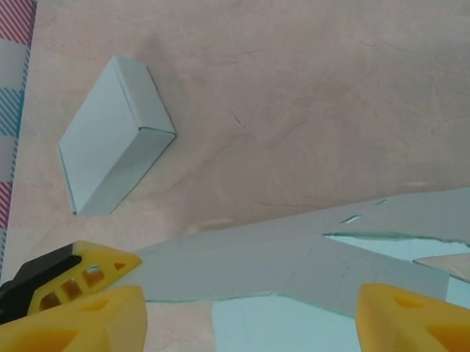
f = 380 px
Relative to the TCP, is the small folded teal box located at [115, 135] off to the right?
No.
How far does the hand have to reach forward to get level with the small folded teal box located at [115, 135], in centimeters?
28.2 centimeters.
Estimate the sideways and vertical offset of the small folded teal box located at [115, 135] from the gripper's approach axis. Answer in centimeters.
13.0 centimeters left / 7.2 centimeters down.
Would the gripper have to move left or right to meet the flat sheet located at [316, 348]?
Right.
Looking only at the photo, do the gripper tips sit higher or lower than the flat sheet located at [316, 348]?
Higher.
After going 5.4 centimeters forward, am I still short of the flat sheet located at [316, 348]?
Yes.
